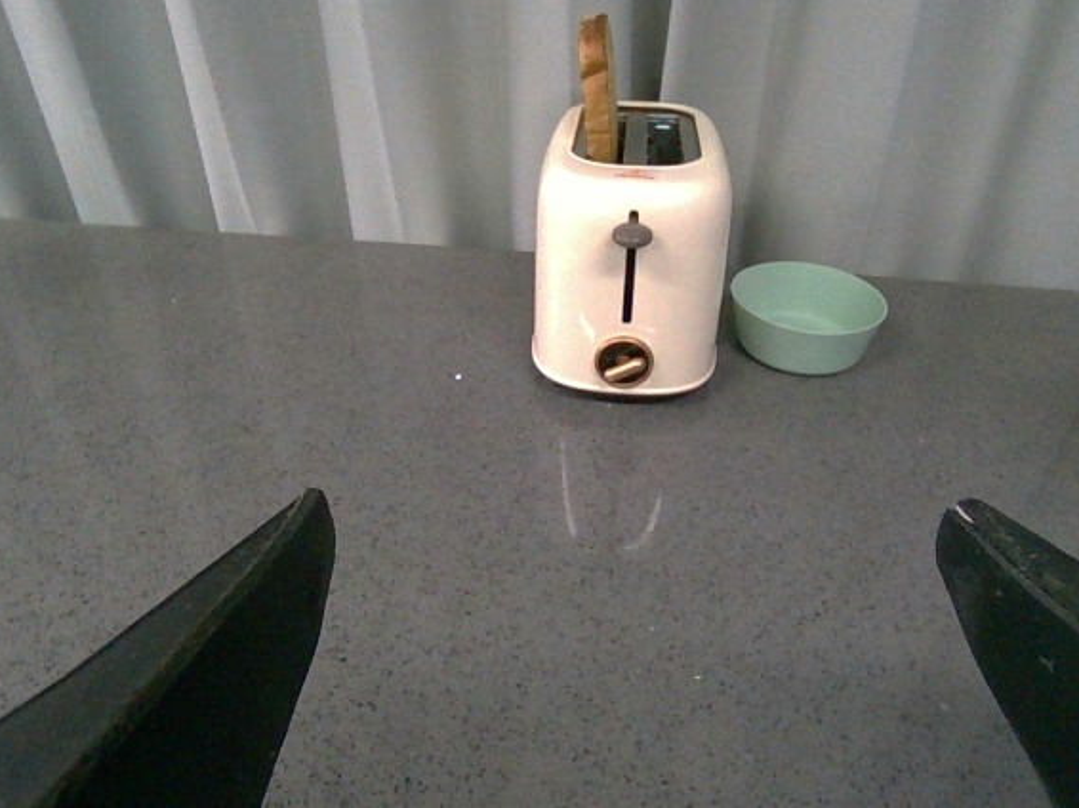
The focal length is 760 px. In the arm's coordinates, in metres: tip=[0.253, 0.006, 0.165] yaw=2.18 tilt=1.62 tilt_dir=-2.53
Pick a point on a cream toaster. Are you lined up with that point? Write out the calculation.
Cream toaster: at (633, 250)
Spot straight below the gripper: below the image
Offset right in the image ≈ 0.040 m
Offset up in the image ≈ 0.368 m
Image right, in the arm's axes = (cos(yaw), sin(yaw)) = (cos(2.18), sin(2.18)) = (-0.572, 0.820)
Image up, in the arm's axes = (-sin(yaw), cos(yaw)) = (-0.820, -0.572)
Move = offset right * image right + offset up * image up = 0.040 * (-0.572, 0.820) + 0.368 * (-0.820, -0.572) = (-0.325, -0.178) m
New position = tip + move = (0.253, 0.006) + (-0.325, -0.178) = (-0.072, -0.172) m
Length of the move = sqrt((-0.325)^2 + (-0.178)^2) = 0.371 m
Lined up (within 0.02 m)? 0.371 >= 0.02, so no
